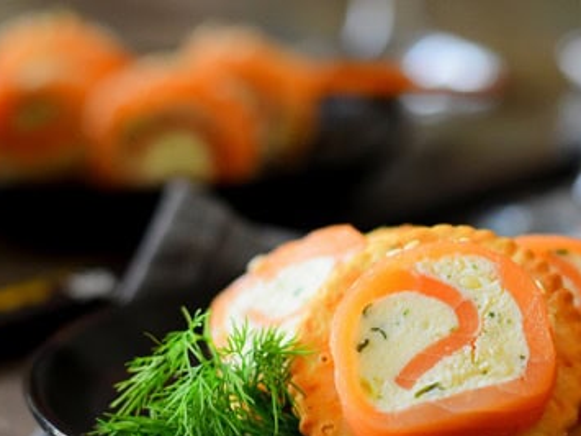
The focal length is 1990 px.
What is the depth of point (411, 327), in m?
0.375
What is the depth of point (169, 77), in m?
0.635
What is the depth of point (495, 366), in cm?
36.7
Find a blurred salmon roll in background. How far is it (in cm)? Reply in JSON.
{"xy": [171, 125], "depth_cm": 63.2}
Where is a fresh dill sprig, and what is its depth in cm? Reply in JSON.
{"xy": [211, 410], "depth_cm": 38.0}
